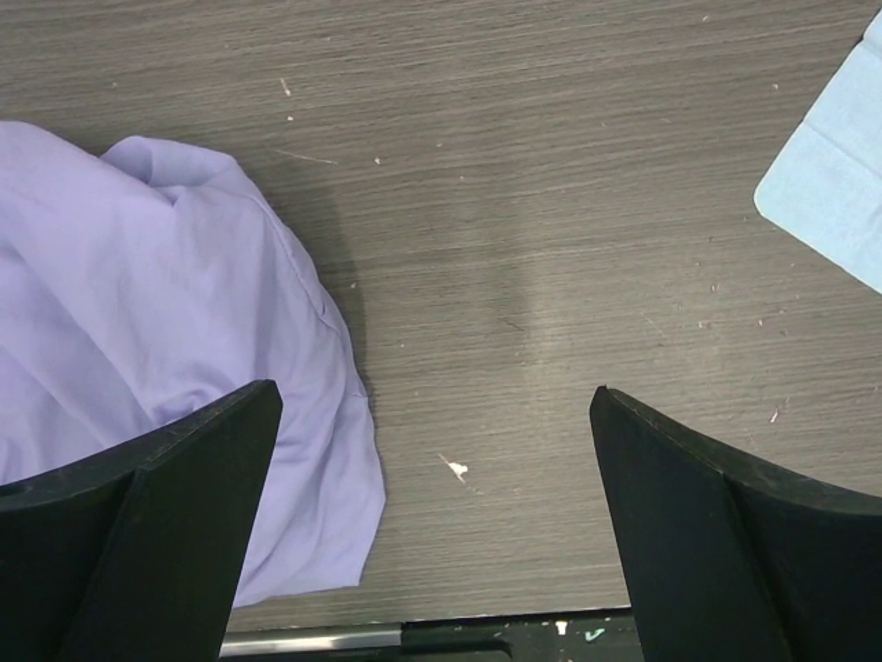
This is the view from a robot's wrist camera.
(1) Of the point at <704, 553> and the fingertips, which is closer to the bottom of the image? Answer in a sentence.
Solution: The point at <704, 553> is nearer the bottom of the image than the fingertips.
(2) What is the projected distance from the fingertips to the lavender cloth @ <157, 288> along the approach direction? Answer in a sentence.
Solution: Depth-wise, along the approach, the lavender cloth @ <157, 288> lies in front of the fingers by 9.0 centimetres.
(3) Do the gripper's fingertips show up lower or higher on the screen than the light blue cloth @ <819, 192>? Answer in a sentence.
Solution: The gripper's fingertips are lower in the picture.
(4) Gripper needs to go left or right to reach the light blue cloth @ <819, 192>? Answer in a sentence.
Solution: Horizontally, the light blue cloth @ <819, 192> is offset from the gripper to the right.
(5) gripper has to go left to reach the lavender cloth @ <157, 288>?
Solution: Yes.
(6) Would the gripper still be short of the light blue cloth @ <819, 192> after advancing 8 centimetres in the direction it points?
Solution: Yes.
